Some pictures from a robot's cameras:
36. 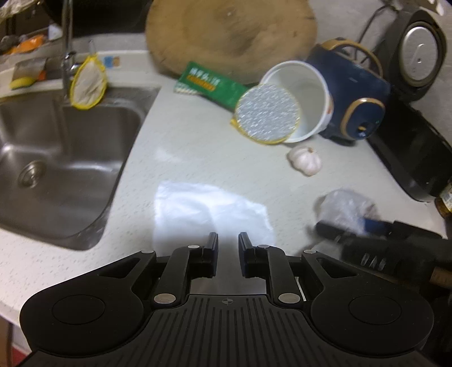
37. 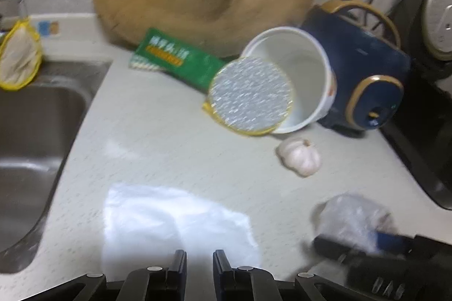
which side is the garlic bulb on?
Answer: right
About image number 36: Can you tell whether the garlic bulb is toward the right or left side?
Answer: right
